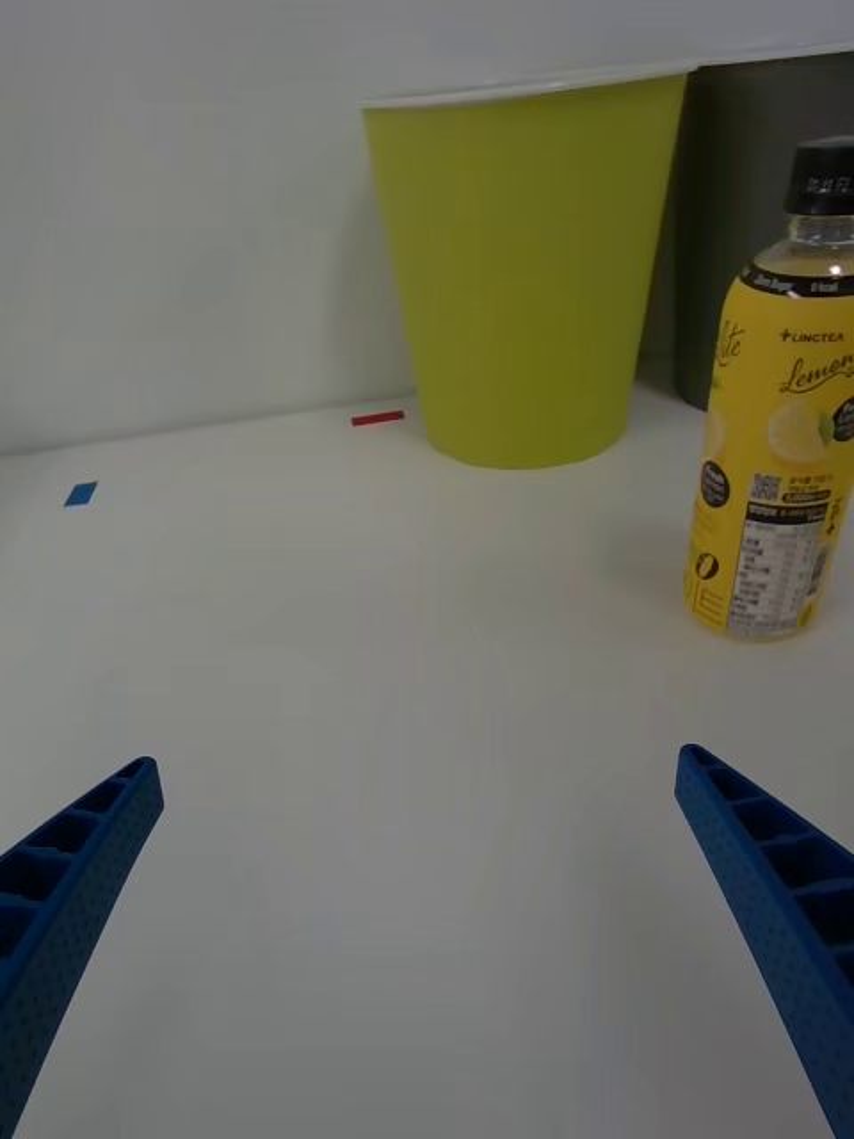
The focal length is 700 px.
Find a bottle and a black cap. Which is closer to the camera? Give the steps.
Bottle: at (778, 449), depth ≈ 27.8 cm
Black cap: at (819, 175), depth ≈ 23.9 cm
Compare the depths: 23.9 < 27.8
Answer: black cap
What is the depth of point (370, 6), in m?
0.479
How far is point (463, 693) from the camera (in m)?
0.330
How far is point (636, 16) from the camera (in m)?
0.504
